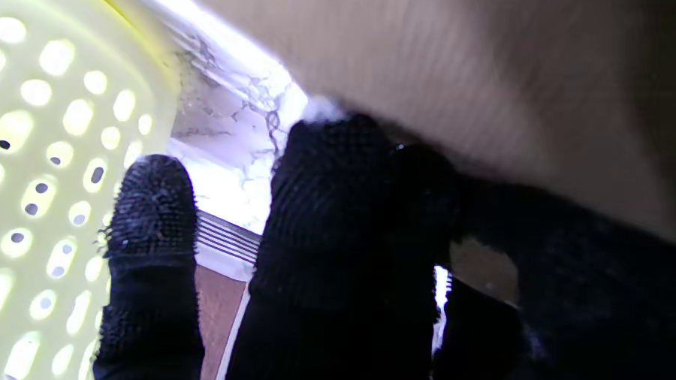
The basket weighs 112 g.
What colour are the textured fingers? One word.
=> Black
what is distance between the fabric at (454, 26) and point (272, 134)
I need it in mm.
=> Around 227 mm
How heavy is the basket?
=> 112 g
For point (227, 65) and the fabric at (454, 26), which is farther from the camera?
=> Point (227, 65)
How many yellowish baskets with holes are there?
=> Just one
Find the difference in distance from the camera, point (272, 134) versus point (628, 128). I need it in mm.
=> Around 222 mm
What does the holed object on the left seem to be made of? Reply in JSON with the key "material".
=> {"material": "plastic"}
